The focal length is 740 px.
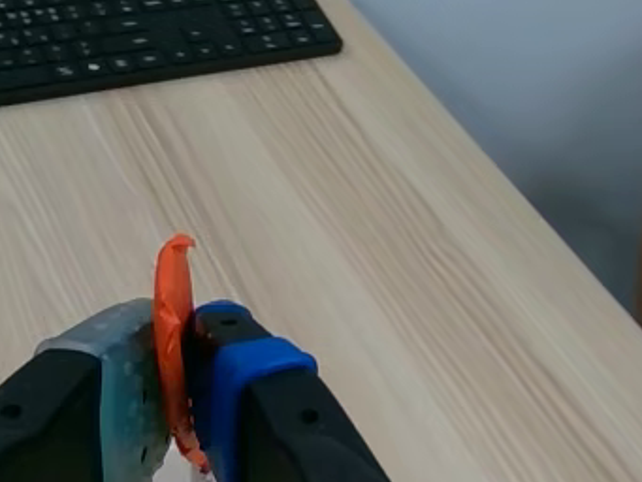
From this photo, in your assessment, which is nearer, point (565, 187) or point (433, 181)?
point (433, 181)

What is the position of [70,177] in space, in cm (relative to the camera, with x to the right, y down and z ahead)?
(-14.9, -3.8, 43.4)

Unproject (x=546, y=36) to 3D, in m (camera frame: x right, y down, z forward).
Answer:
(0.193, -0.174, 0.670)

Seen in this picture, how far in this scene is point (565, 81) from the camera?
0.694 m

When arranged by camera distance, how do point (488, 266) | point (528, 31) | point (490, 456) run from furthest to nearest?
1. point (528, 31)
2. point (488, 266)
3. point (490, 456)

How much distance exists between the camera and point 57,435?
0.276ft

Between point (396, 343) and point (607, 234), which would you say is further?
point (607, 234)

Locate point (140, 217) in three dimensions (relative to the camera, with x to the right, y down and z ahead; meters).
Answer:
(-0.105, -0.014, 0.425)

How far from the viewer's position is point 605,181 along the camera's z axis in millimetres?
752

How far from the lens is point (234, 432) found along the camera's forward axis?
0.327 feet

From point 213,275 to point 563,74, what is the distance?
42.7 cm

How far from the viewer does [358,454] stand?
0.081 metres

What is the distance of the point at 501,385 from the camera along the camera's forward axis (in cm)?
40.2

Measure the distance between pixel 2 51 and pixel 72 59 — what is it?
0.045 m

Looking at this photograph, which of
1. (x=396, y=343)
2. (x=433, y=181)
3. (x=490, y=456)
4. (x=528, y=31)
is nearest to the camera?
(x=490, y=456)

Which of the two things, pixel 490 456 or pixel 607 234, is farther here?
pixel 607 234

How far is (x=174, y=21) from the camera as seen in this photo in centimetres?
53.5

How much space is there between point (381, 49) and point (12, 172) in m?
0.299

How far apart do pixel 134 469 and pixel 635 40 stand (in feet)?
2.146

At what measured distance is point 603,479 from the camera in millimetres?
376

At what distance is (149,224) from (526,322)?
0.225m

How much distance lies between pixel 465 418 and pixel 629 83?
0.426m

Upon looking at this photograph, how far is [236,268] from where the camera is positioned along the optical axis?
1.362ft
